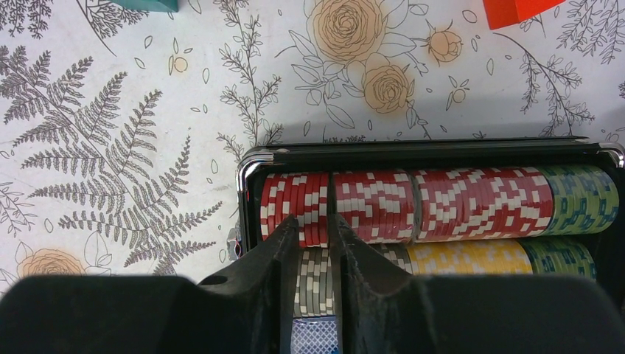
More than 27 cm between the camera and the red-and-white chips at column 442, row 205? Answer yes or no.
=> no
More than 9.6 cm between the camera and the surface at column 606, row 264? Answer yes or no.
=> yes
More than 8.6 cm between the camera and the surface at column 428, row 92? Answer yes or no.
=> yes
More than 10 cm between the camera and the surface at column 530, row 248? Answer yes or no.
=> yes
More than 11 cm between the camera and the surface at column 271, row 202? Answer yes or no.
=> yes
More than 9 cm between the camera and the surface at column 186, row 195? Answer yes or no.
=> yes
